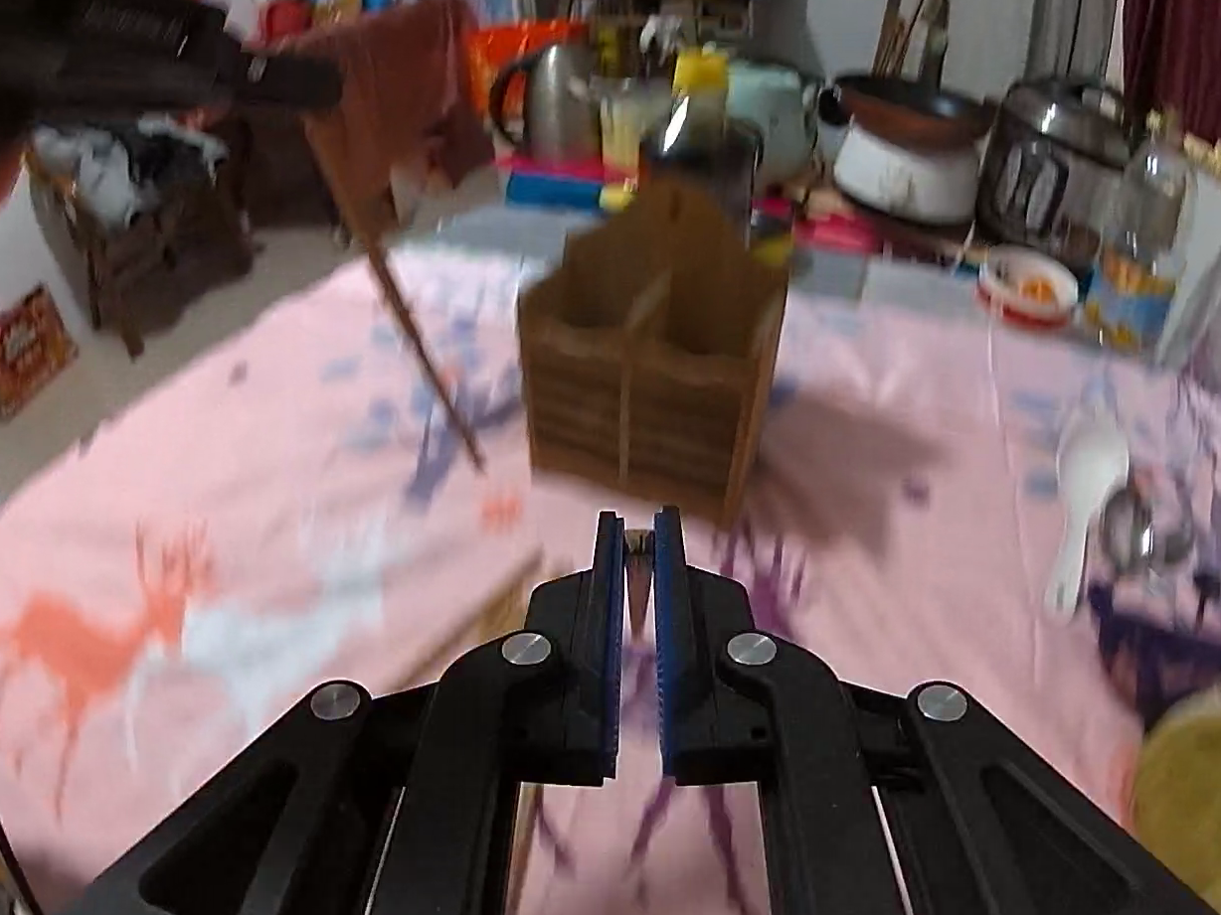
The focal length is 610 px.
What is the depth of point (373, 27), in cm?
152.6
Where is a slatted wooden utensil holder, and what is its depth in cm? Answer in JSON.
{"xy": [655, 376], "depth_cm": 33.8}
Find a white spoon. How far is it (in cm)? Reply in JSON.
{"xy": [1082, 495], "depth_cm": 37.0}
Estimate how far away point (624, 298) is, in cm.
38.5
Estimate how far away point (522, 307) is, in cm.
35.0
